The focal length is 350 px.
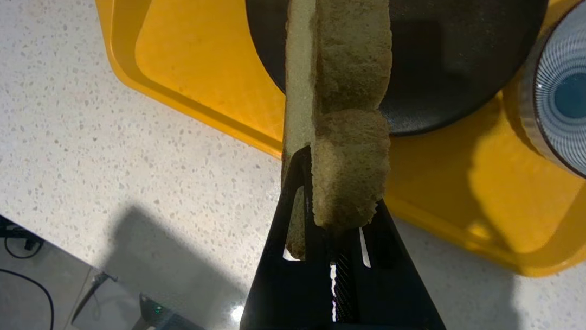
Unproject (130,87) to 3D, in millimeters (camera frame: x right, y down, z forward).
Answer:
(-136, -64, 294)

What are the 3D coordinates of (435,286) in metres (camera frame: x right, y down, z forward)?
(0.115, 0.098, 0.281)

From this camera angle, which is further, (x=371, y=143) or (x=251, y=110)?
(x=251, y=110)

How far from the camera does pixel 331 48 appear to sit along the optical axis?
0.250ft

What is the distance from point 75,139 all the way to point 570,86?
0.392 metres

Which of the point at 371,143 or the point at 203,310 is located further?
the point at 203,310

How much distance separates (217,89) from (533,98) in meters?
0.218

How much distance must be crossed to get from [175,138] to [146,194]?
0.182ft

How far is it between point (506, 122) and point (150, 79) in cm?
28.1

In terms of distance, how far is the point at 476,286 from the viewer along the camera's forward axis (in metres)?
0.278

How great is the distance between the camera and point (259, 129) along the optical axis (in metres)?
0.281

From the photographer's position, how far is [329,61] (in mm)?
76

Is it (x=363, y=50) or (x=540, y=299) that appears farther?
(x=540, y=299)

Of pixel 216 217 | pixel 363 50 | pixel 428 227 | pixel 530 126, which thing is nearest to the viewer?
pixel 363 50

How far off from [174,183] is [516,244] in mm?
279

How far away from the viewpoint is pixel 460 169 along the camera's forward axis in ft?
0.890

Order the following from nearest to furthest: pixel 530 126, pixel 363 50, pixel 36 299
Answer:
pixel 363 50 → pixel 530 126 → pixel 36 299

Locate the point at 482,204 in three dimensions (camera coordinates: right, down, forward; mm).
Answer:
(147, 31, 271)

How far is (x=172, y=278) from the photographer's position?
1.000 ft

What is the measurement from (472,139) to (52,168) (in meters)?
0.353

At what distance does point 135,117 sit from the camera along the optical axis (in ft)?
0.971

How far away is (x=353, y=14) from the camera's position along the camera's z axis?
0.078m

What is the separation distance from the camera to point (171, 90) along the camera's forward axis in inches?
11.27
